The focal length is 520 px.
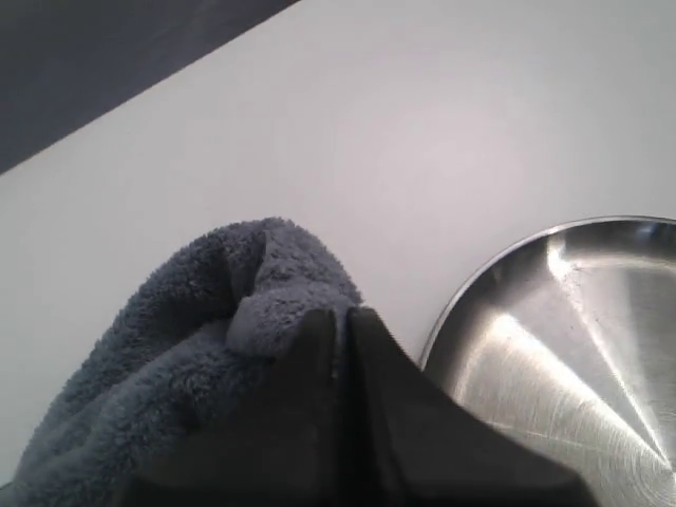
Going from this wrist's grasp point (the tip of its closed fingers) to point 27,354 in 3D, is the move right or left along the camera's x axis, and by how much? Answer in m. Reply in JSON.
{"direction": "left", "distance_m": 0.169}

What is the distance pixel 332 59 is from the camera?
1.227 ft

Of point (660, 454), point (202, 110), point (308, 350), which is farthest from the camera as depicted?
point (202, 110)

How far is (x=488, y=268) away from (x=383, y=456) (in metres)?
0.243

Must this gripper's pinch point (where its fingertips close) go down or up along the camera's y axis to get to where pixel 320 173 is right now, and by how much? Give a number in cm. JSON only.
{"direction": "up", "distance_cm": 6.8}

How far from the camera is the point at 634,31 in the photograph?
38.6 cm

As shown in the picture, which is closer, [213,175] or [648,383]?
[648,383]

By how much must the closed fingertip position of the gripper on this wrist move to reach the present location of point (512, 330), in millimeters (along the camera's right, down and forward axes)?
(95, 23, 167)

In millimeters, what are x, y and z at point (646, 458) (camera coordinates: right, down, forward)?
(154, 114, 260)

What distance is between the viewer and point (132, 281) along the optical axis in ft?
0.994

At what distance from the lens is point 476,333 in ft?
0.930

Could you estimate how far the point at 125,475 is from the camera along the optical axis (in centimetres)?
13.6

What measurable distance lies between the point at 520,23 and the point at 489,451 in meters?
0.392

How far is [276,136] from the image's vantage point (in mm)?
345

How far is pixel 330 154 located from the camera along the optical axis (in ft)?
1.114

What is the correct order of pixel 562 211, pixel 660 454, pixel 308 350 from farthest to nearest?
pixel 562 211 > pixel 660 454 > pixel 308 350

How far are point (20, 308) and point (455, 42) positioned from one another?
0.332 metres

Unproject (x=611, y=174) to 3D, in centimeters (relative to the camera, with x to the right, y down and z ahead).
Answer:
(17.4, -3.5, 33.3)

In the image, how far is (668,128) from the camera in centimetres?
34.9

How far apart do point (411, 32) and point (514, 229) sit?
170 mm

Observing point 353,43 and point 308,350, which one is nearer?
point 308,350

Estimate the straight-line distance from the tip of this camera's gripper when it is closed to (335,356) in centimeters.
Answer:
2.4

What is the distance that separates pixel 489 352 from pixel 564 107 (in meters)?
0.182

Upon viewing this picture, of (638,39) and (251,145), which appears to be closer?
(251,145)

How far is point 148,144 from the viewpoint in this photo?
13.50 inches

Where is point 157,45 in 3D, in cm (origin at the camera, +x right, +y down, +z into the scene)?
(-29.7, -30.7, 87.4)

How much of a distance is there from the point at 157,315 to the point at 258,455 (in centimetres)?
12.8
